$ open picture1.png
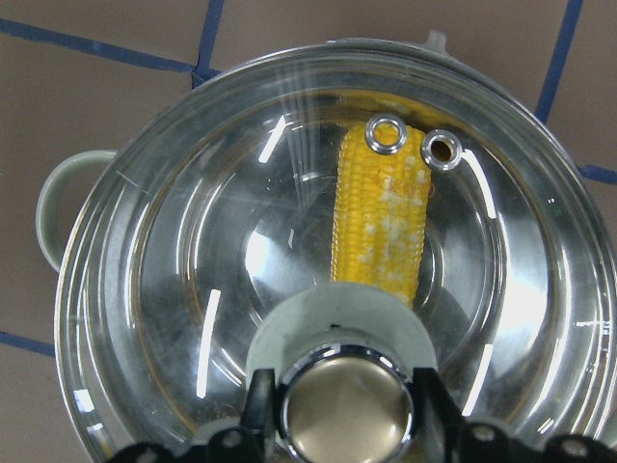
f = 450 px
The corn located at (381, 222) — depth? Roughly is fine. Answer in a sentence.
The camera is 9 inches from the corn located at (381, 222).
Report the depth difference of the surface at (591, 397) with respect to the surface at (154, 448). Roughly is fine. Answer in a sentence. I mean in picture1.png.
It's 4 inches farther away.
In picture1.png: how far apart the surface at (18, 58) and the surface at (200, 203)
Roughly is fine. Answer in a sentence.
I'd say 8 inches.
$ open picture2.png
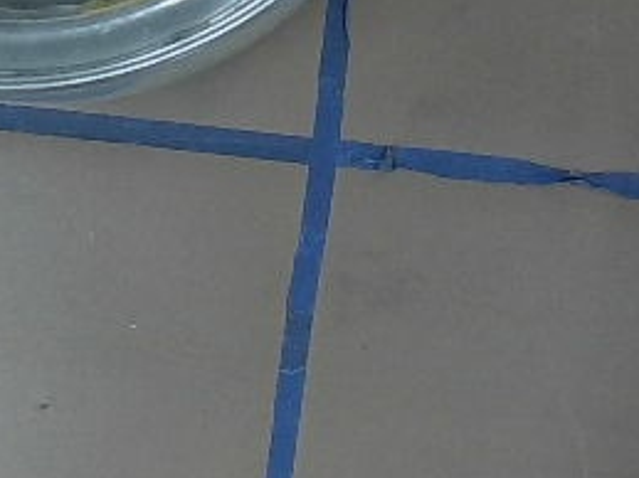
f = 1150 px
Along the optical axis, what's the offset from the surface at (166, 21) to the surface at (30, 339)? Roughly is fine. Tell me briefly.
Approximately 5 inches.
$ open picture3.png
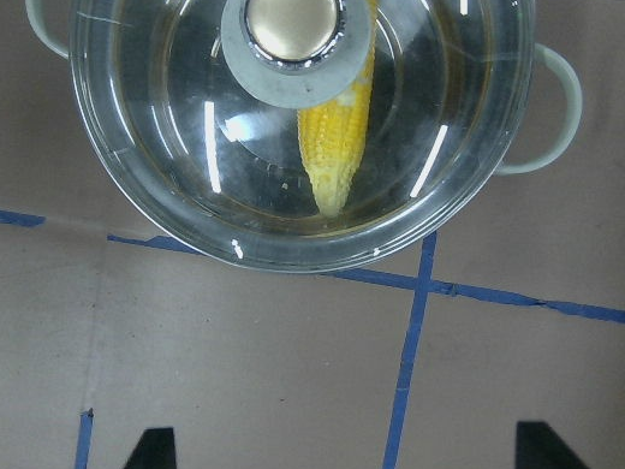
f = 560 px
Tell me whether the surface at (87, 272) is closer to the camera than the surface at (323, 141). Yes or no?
no
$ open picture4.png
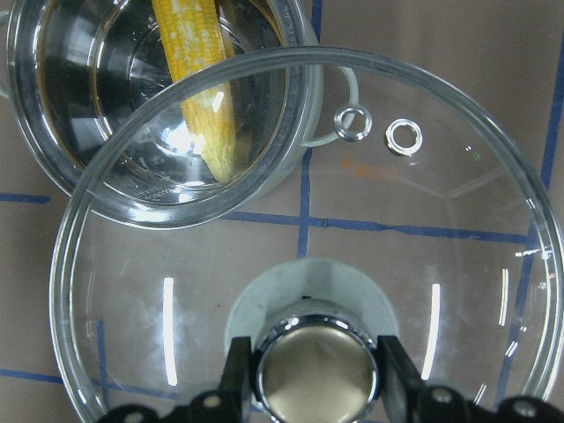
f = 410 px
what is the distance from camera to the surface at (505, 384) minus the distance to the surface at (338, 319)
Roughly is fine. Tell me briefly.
Roughly 12 inches farther from the camera.
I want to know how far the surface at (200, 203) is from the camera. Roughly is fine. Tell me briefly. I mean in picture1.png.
Approximately 10 inches.
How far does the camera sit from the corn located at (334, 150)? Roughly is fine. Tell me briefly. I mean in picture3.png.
Depth: 13 inches.
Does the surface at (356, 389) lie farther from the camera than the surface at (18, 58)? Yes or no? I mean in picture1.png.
no
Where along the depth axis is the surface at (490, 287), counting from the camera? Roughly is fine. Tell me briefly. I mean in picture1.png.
Approximately 10 inches.
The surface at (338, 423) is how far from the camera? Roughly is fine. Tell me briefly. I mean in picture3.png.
17 inches.
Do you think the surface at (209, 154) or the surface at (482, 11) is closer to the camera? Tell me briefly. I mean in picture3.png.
The surface at (482, 11), I think.
